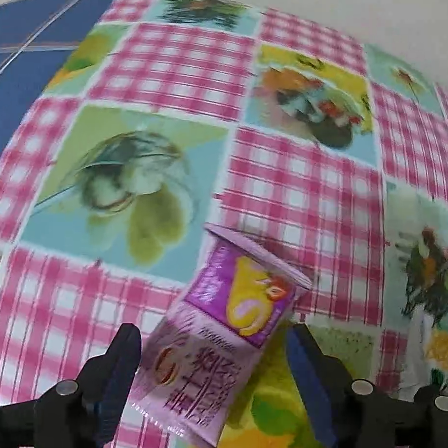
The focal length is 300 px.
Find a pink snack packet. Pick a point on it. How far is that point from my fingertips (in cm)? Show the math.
Where the fingertips would meet: at (211, 331), depth ~ 13.1 cm
Pink snack packet: at (203, 352), depth ~ 13.1 cm
Ahead = object depth - fingertip depth = 13.1 - 13.1 = 0.0 cm
Right of the fingertips ~ -0.4 cm
Down from the fingertips ~ 1.0 cm
Straight-line distance = sqrt(ahead**2 + right**2 + down**2) = sqrt(0.0**2 + (-0.4)**2 + 1.0**2) = 1.1 cm
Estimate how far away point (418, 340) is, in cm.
17.4
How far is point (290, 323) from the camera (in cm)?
16.8
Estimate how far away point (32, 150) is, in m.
0.183
